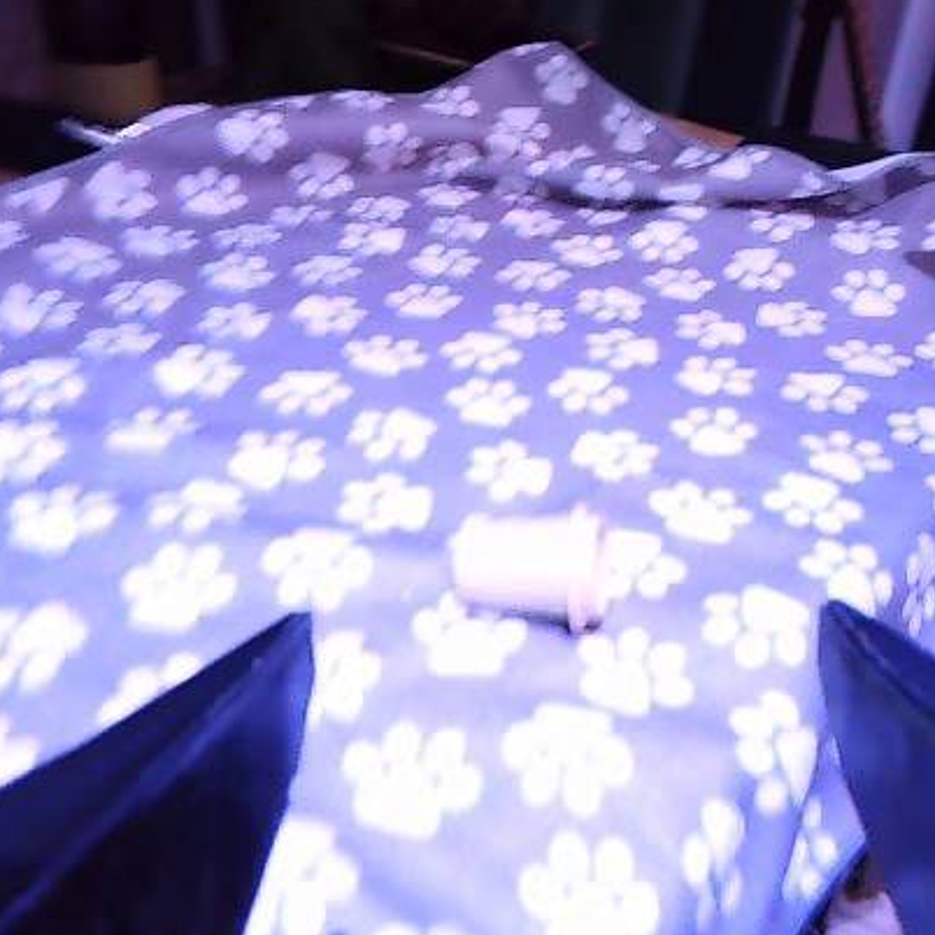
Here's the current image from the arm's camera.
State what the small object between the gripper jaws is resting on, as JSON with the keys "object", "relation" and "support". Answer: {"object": "small pale cup-shaped object", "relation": "on", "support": "paw-print cloth"}
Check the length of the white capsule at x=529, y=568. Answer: roughly 46 millimeters
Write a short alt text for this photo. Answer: A small pale cup-shaped object lies on its side on a paw-print cloth between two dark gripper jaws.
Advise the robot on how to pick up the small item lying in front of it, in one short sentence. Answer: Close the jaws gently around its sides, since it may roll on the soft cloth.
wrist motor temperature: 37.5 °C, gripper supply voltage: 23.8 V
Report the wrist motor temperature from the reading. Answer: 37.5 °C
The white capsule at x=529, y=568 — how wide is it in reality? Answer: roughly 31 millimeters
